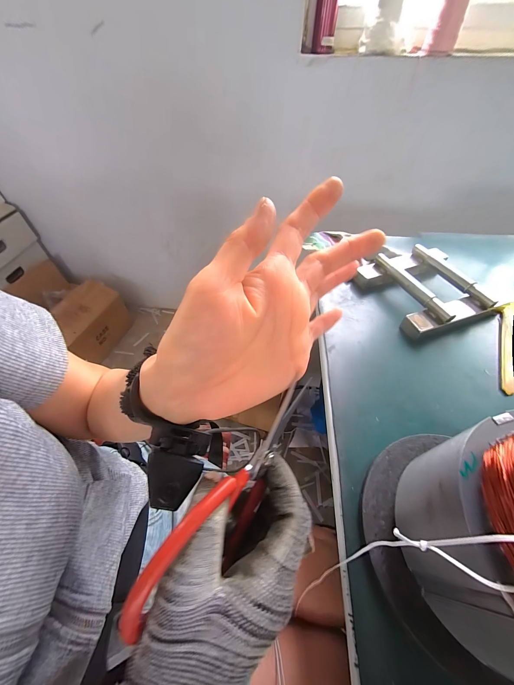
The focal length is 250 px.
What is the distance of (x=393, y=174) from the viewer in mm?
835

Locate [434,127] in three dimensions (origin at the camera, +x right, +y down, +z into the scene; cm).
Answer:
(51.5, -62.6, 73.7)

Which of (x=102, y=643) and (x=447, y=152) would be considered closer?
(x=102, y=643)

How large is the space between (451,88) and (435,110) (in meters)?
0.047

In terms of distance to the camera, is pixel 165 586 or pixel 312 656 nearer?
pixel 165 586

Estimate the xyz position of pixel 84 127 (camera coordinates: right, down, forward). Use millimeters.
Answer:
(-691, -859, 1014)

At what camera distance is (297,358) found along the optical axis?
15.7 cm

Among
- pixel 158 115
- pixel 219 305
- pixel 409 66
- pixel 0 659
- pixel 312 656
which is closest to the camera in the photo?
pixel 219 305

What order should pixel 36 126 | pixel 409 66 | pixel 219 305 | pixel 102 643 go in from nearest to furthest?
1. pixel 219 305
2. pixel 102 643
3. pixel 409 66
4. pixel 36 126

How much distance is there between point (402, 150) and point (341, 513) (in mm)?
1006

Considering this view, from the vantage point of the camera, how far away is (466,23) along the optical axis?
2.225ft

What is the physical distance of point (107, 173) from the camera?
1.151 m

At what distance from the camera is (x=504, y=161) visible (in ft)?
2.426

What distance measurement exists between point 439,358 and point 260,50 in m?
0.897

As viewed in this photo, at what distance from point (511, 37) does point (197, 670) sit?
1325mm

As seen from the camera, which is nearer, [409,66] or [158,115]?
[409,66]

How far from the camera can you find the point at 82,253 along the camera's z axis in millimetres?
1313

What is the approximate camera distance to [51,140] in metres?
1.061

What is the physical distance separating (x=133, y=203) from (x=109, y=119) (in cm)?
32.7

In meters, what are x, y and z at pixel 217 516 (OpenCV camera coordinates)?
(-0.021, 0.094, 0.136)

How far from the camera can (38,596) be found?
0.162 m

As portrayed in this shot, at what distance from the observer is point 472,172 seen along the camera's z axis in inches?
30.62

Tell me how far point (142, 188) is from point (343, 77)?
35.53 inches
